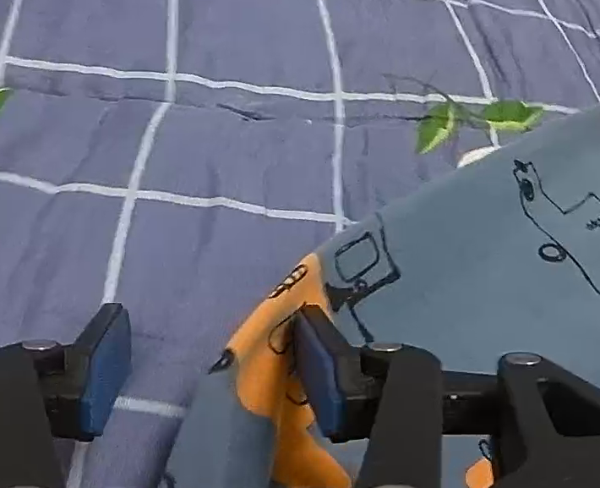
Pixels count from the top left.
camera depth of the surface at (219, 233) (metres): 0.202
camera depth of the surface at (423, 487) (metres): 0.069
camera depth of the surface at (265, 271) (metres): 0.198
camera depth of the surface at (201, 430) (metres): 0.146
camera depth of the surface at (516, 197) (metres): 0.225
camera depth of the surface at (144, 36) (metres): 0.249
